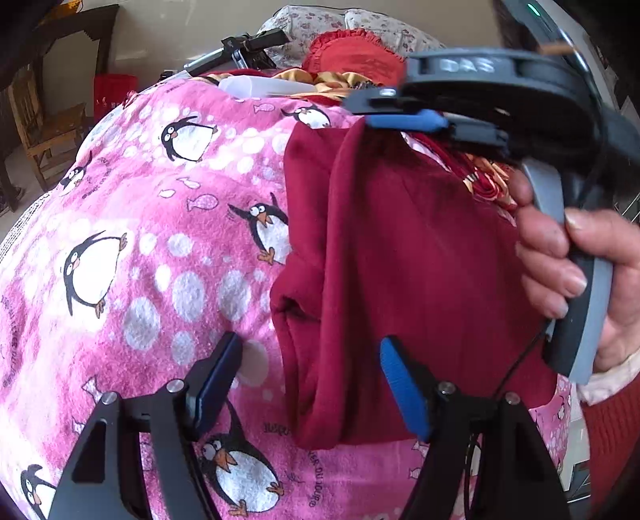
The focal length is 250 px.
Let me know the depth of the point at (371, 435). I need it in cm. 10.8 centimetres
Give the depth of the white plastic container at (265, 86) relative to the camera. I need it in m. 0.210 metres
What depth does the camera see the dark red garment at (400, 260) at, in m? 0.140 metres
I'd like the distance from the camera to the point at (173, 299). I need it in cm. 10.0 centimetres
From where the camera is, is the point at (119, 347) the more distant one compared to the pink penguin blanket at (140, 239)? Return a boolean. false
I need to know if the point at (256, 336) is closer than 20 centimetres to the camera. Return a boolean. true
